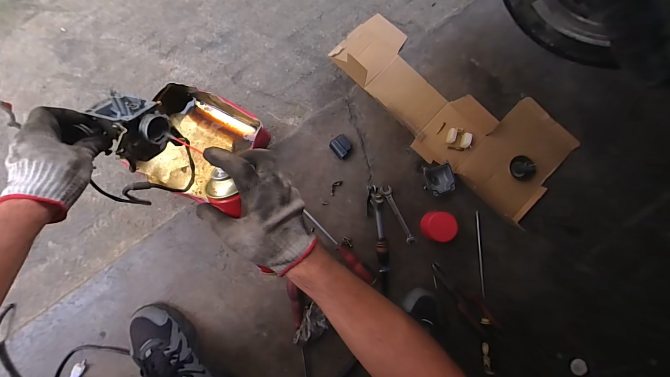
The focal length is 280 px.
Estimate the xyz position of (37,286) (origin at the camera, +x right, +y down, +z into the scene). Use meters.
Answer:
(-0.660, 0.216, 0.631)

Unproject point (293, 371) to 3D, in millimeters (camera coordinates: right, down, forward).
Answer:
(-89, 394, 614)

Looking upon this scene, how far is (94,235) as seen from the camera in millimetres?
647

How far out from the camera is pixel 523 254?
63.5 centimetres

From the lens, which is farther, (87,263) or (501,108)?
(501,108)

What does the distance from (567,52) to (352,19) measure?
50.9 centimetres

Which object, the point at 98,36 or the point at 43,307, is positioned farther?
the point at 98,36

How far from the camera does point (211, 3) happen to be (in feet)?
2.568

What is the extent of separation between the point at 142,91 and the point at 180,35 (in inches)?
7.22

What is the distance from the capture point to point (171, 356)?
1.732 feet

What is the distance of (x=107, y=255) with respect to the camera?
63.5 cm

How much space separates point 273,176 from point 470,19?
73.0 centimetres

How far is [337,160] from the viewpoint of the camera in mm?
667

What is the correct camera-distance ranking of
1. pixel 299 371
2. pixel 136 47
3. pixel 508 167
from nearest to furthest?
pixel 299 371 < pixel 508 167 < pixel 136 47

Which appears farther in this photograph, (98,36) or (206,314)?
(98,36)

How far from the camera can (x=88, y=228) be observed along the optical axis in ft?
2.133

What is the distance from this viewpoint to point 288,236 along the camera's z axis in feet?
1.084

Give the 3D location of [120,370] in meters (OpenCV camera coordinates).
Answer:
(-0.459, 0.391, 0.611)

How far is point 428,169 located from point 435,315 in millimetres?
318

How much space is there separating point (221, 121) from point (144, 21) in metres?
0.399

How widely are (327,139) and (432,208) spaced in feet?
0.981

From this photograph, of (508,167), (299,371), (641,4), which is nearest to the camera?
(641,4)

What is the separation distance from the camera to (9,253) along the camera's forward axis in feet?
0.956
